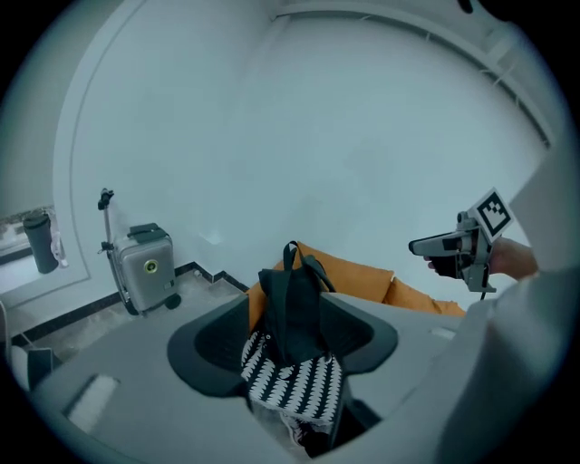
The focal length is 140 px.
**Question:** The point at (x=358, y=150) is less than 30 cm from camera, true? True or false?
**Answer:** false

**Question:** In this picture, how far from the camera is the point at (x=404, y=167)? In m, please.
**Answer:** 0.608 m

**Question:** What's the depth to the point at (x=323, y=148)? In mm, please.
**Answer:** 743 mm

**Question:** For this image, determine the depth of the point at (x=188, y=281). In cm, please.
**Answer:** 105.0 cm

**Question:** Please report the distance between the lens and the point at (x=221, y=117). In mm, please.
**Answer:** 820 mm

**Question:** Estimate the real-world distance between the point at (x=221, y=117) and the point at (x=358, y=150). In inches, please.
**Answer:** 40.5 in

